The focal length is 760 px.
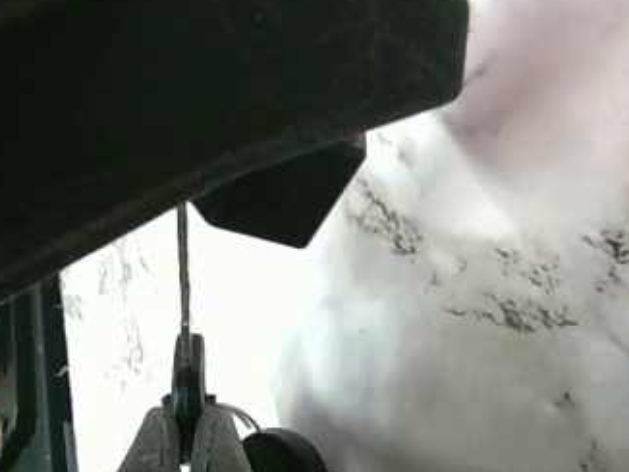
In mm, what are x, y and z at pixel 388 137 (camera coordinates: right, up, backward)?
(14, 18, -151)

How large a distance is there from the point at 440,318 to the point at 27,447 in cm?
25.8

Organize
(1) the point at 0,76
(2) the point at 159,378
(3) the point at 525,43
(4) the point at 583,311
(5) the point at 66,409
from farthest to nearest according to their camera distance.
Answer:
(5) the point at 66,409, (2) the point at 159,378, (3) the point at 525,43, (4) the point at 583,311, (1) the point at 0,76

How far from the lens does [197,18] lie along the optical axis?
0.071 m

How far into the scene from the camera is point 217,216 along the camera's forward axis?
95mm

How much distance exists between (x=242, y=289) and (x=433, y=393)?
2.86 inches

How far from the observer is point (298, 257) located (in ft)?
0.551

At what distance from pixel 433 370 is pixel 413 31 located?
0.063 meters

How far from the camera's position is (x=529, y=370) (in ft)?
0.362

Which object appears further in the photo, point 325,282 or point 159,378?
point 159,378

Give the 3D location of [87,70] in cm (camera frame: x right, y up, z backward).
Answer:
(-2.0, 1.5, -6.8)

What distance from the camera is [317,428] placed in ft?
0.487

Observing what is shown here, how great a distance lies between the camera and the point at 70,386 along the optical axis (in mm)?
292

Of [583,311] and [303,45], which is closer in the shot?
[303,45]

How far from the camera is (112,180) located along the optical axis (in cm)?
7.4

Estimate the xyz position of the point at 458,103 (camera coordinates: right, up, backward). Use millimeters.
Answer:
(24, 22, -136)

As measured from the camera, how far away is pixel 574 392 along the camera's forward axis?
10.4 cm

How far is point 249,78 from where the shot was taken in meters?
0.076

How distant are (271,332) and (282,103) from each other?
3.85 inches

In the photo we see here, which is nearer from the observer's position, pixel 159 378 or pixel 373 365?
pixel 373 365

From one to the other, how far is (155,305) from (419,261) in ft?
0.384

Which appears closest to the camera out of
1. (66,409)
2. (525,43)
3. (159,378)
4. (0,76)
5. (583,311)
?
(0,76)

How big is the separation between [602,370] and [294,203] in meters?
0.046
